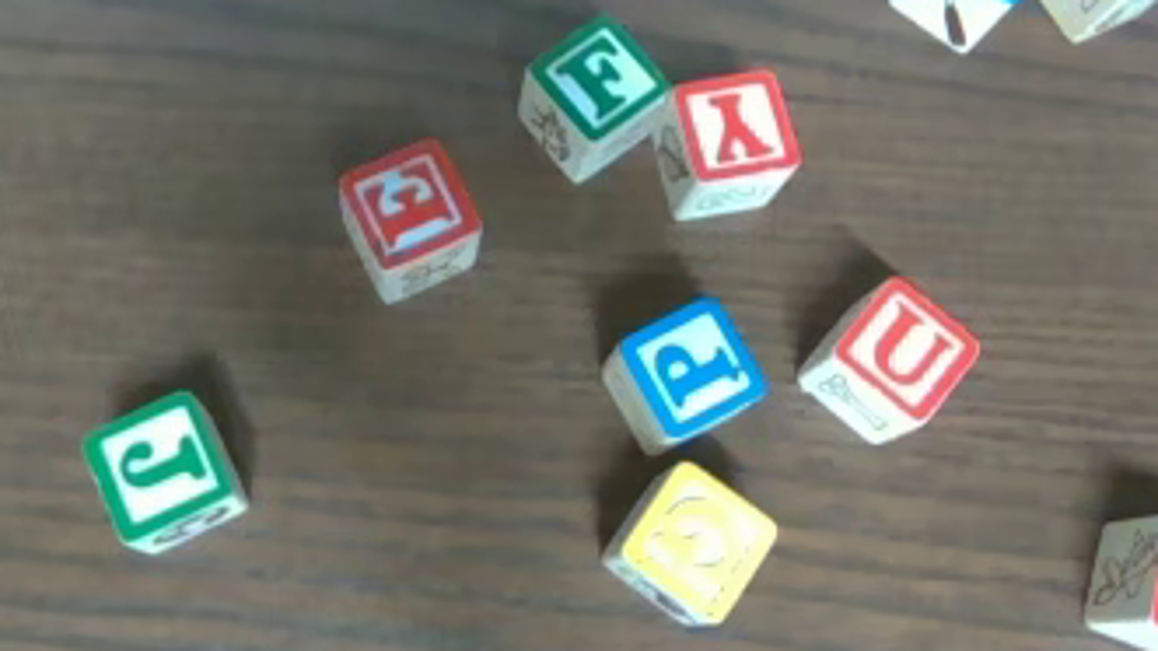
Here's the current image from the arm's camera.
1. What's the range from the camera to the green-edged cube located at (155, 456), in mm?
Its depth is about 284 mm.
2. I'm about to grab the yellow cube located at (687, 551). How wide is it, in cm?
It measures about 3.3 cm.
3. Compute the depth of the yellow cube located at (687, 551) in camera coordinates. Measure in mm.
Somewhere near 283 mm.
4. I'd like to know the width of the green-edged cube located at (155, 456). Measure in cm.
About 3.2 cm across.
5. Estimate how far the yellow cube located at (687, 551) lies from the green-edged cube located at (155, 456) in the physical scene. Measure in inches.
It comes to 5.3 in.
